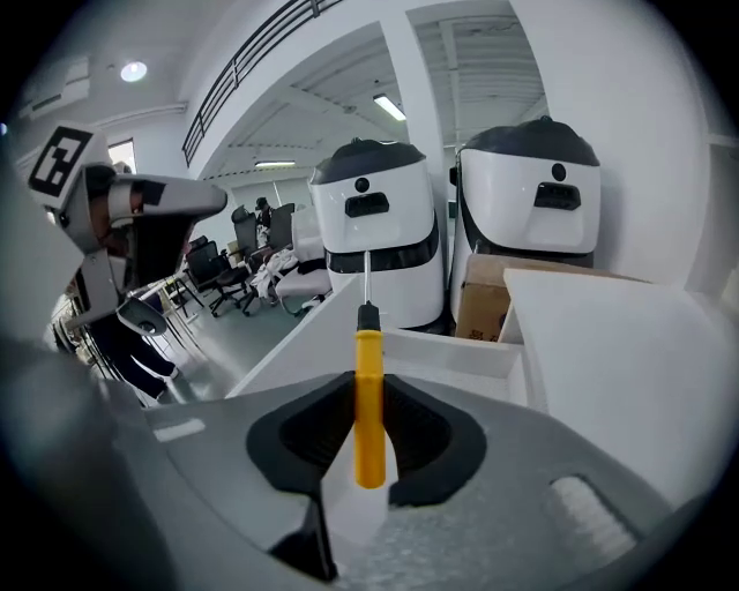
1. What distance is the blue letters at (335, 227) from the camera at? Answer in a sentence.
I can't spot any blue letters.
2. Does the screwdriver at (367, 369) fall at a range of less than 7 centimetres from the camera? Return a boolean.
false
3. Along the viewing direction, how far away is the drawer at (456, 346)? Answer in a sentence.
The z-distance from the camera to the drawer at (456, 346) is 26.7 centimetres.
